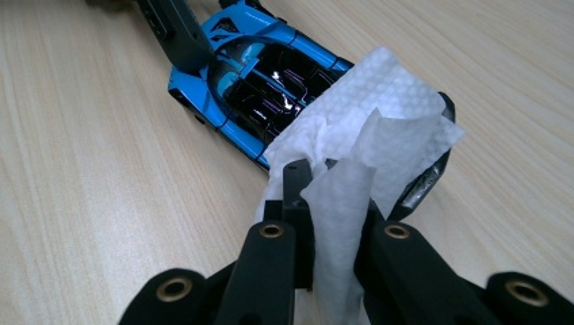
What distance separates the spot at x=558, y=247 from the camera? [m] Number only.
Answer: 0.14
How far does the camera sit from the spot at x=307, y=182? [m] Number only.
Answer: 0.09
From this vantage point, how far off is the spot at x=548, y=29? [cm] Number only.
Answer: 24
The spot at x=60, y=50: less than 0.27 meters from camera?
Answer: Yes
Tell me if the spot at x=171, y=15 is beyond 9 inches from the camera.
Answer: No
